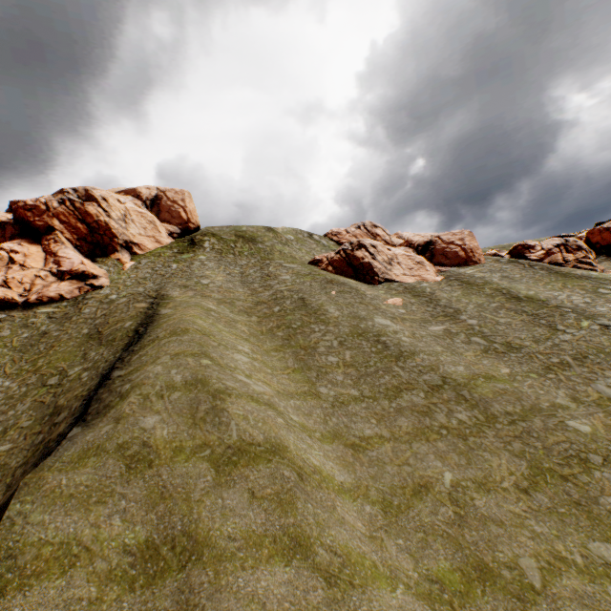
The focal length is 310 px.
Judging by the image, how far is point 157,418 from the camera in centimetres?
1341

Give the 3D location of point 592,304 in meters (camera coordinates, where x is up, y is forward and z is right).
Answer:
(0.13, 28.52, 26.78)

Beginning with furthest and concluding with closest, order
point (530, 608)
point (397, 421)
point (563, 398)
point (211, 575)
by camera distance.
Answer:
point (563, 398), point (397, 421), point (530, 608), point (211, 575)

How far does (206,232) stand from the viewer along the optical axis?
5203 centimetres

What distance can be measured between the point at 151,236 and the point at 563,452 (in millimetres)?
53451

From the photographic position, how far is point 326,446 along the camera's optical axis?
1561 cm

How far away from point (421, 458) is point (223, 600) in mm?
10871

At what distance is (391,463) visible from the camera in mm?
15125

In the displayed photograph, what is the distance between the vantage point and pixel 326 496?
1216cm

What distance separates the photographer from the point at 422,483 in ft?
46.5

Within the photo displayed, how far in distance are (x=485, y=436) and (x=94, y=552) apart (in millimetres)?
17897

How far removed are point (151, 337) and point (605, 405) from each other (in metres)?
29.3

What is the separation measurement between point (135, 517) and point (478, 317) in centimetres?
3008

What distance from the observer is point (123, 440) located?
40.1 ft

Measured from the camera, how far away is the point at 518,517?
1287cm

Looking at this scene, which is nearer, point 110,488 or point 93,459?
point 110,488

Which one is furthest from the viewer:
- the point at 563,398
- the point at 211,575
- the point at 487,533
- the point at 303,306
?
the point at 303,306

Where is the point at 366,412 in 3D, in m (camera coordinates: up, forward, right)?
(-6.48, 18.42, 3.66)

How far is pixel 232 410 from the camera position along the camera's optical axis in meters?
14.4

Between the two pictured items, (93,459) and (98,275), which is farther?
(98,275)

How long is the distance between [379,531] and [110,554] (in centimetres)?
925

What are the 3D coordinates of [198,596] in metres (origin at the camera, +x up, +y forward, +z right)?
(-7.92, 8.33, -2.93)

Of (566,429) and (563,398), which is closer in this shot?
(566,429)
